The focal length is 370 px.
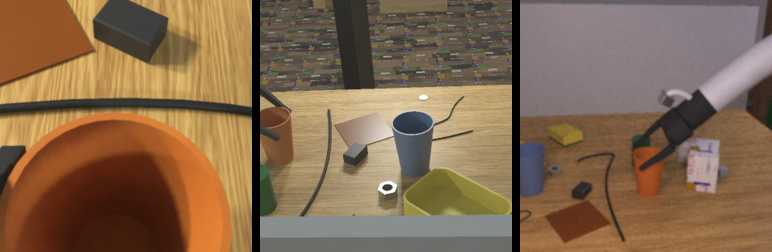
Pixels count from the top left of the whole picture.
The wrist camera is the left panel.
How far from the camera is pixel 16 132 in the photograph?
0.810 ft

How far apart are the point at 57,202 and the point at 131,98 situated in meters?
0.109

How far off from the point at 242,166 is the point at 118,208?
0.088 m

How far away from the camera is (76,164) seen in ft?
0.511

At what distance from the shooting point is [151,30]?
0.853 ft

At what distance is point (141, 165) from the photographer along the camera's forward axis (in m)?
0.162

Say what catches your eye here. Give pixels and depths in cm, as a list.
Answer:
- block (130, 28): 26.0 cm
- cup (113, 213): 21.8 cm

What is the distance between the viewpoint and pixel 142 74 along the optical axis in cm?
27.1

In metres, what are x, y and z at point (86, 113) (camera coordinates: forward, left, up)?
(0.255, 0.027, 0.009)

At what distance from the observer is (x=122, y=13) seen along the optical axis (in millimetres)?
266

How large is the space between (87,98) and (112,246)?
10.2 centimetres

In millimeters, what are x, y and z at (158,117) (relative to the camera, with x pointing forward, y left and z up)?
(255, -22, 6)

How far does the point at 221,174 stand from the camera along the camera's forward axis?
237mm

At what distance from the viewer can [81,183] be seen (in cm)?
17.2
